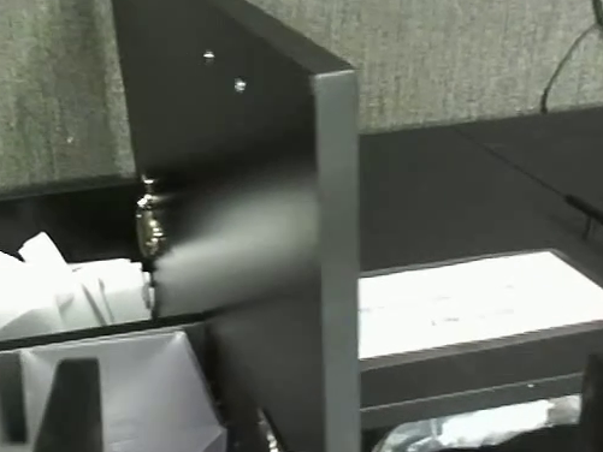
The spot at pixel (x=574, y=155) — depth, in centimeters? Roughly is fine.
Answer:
Depth: 111 cm.
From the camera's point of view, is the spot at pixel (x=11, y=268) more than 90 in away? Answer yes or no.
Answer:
no
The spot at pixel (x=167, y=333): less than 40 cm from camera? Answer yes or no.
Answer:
no
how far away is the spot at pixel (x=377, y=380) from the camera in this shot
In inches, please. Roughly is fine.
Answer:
Depth: 26 in.
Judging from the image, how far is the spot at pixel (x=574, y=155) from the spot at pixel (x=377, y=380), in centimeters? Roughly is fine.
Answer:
Roughly 56 cm.
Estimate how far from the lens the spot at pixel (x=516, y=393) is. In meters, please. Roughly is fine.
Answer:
It's roughly 0.67 m from the lens.
